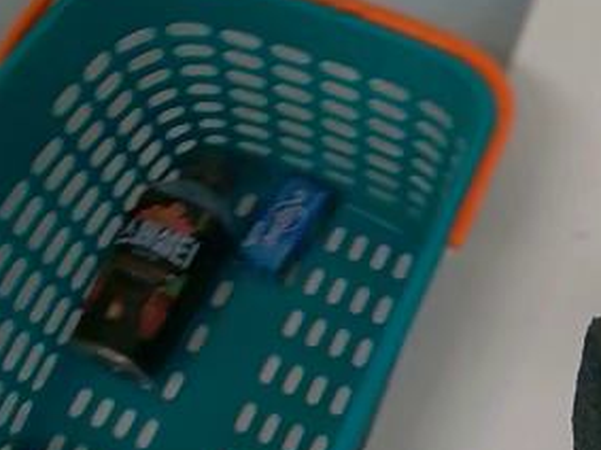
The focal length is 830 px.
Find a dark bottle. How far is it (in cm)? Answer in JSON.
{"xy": [162, 262], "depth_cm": 54.5}
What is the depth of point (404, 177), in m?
0.567
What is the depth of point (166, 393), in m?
0.574
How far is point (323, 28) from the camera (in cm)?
47.8
